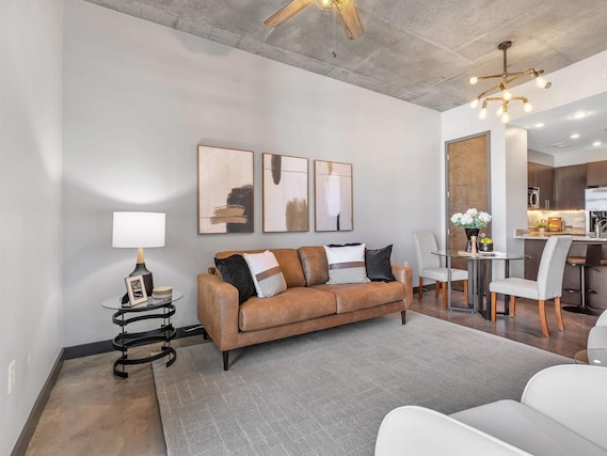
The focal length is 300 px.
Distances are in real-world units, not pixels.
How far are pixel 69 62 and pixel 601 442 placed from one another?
4021mm

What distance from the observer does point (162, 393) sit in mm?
2022

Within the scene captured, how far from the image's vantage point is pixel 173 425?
1698 mm

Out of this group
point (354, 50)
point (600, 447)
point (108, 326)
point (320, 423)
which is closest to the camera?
point (600, 447)

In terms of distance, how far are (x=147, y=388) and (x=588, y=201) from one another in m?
8.11

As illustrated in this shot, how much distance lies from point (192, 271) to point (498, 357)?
2.97m

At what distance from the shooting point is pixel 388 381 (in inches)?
86.5

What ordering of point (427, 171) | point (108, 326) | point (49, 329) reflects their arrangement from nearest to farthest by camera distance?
point (49, 329) → point (108, 326) → point (427, 171)

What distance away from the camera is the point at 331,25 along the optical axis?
119 inches

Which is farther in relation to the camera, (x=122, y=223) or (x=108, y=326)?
(x=108, y=326)

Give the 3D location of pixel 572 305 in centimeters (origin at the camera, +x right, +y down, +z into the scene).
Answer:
(382, 111, 436)

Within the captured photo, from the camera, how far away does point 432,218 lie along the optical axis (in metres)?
5.36

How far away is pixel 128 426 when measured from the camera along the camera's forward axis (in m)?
1.72

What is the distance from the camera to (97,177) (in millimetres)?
2701

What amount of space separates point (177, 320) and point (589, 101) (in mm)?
5578

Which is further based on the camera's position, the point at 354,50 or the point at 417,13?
the point at 354,50

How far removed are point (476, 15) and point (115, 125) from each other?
11.8ft

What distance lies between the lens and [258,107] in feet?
11.8

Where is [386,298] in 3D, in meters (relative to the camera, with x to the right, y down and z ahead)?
(0.89, 0.76, 3.25)

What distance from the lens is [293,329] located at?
269 centimetres

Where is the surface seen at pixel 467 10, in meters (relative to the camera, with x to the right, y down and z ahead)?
(1.53, -2.04, 2.84)

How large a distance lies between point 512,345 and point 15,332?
3734 millimetres

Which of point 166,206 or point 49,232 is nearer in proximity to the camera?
point 49,232
